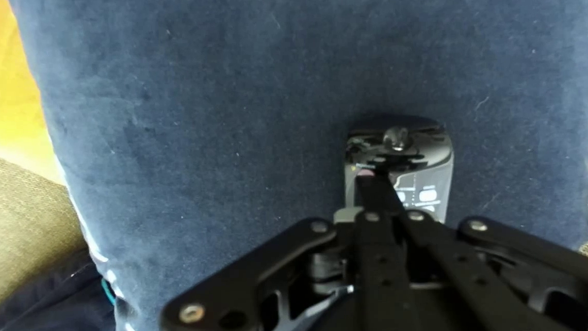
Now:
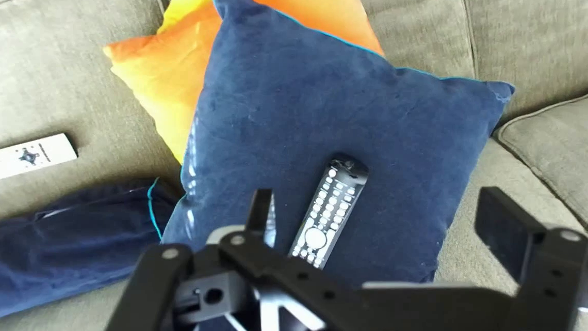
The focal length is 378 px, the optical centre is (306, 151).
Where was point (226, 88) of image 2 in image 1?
[61, 77]
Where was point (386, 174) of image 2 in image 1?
[474, 126]
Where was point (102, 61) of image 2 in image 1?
out of view
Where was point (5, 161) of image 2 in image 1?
out of view
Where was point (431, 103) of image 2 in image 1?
out of view
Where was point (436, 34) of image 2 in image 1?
out of view
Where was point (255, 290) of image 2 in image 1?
on the gripper
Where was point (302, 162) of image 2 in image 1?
[291, 173]
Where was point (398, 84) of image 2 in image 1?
out of view
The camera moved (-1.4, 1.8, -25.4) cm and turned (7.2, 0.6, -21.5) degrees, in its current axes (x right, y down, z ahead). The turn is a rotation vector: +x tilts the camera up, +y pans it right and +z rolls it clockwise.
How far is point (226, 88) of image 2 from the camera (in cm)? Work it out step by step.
Match in image 1: (61, 77)
Lens distortion: small
Corrected for the turn = (61, 77) rotated by (-7.2, -0.6, 21.5) degrees = (98, 41)
Disparity in x = 98 - 226 = -128 px
Pixels from centre = 98 - 306 = -208 px
Depth = (focal length · move right - pixels from centre · move ahead) / disparity = (378 · (-1.4) - (-208) · (-25.4)) / (-128) = (-529.2 - 5283.2) / (-128) = -5812.4 / (-128) = 45.4 cm
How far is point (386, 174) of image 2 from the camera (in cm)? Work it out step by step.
Match in image 1: (474, 126)
Lens distortion: small
Corrected for the turn = (474, 126) rotated by (-7.2, -0.6, 21.5) degrees = (460, 235)
Disparity in x = 460 - 386 = 74 px
Pixels from centre = 460 - 306 = 154 px
Depth = (focal length · move right - pixels from centre · move ahead) / disparity = (378 · (-1.4) - 154 · (-25.4)) / 74 = (-529.2 - (-3911.6)) / 74 = 3382.4 / 74 = 45.7 cm
